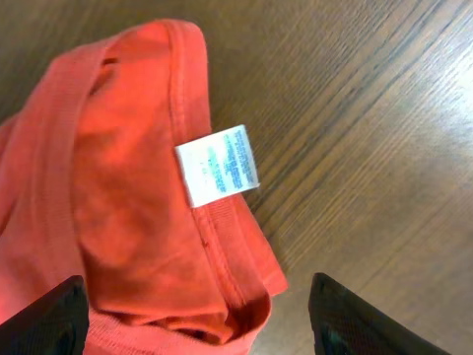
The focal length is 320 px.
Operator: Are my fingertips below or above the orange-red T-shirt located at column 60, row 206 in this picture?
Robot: below
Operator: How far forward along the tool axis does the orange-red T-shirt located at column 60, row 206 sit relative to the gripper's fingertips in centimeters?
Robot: around 6.6 cm
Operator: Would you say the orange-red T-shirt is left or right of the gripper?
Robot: left
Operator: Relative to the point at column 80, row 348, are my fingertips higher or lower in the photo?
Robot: higher
